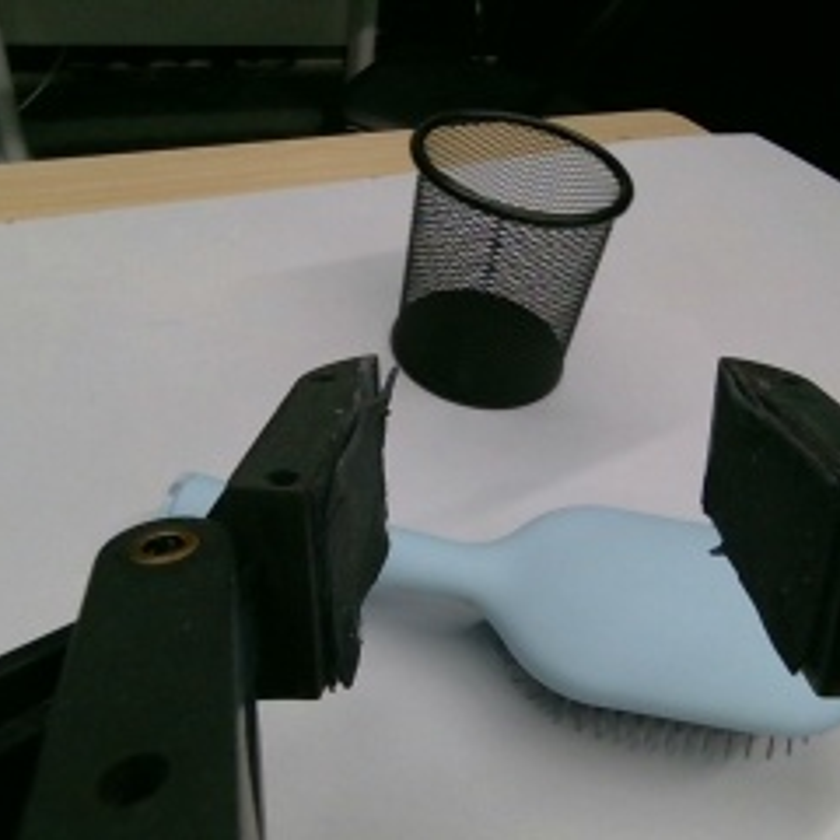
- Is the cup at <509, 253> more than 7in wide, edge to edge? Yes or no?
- no
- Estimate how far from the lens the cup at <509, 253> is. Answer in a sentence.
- Seen from the camera, the cup at <509, 253> lies at a depth of 0.284m.
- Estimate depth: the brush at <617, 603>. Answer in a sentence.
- Measured from the camera, the brush at <617, 603> is 0.230m away.
